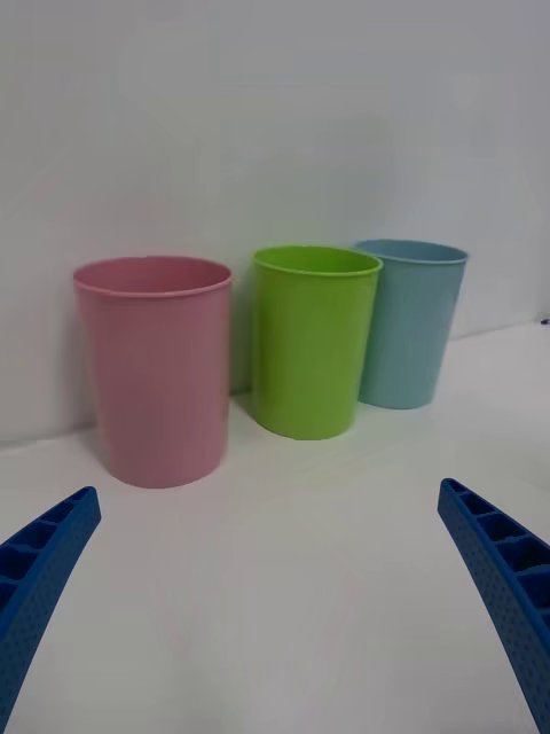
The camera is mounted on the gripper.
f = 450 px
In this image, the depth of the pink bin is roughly 43.6 cm.
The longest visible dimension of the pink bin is 26.8 cm.
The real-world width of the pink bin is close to 14.6 cm.
